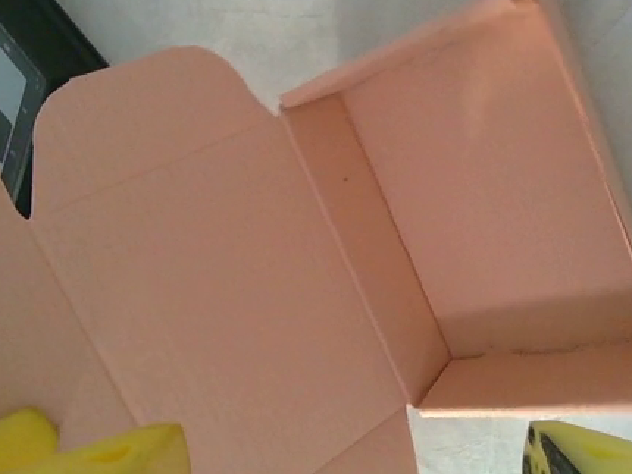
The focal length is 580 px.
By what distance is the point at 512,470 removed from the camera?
288mm

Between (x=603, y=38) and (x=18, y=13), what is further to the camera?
(x=18, y=13)

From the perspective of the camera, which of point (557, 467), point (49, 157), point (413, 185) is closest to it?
point (557, 467)

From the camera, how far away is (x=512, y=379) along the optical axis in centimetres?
24.3

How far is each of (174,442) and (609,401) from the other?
0.174m

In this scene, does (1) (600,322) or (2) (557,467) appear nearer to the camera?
(2) (557,467)

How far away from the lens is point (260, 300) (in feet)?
0.742

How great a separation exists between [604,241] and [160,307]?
169 mm

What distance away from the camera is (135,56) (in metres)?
0.340

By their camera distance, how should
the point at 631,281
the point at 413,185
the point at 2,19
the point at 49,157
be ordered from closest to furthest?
the point at 49,157 → the point at 631,281 → the point at 413,185 → the point at 2,19

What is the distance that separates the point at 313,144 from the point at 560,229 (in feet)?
0.352

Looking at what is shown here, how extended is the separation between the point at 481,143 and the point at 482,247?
4.6 cm

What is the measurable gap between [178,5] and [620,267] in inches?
9.81

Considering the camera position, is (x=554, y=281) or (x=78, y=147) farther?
(x=554, y=281)

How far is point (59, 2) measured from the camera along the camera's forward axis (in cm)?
36.2

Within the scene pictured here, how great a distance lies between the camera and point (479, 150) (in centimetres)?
23.5

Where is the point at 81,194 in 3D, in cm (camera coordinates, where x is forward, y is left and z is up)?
(19.7, 7.8, 1.4)

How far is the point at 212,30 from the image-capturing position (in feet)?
0.980

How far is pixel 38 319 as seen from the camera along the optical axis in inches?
7.47

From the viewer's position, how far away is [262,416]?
222mm

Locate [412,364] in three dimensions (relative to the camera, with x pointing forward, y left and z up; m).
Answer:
(0.262, -0.044, -0.058)

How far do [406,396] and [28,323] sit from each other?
6.13 inches

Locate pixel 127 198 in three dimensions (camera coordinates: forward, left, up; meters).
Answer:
(0.203, 0.065, 0.013)
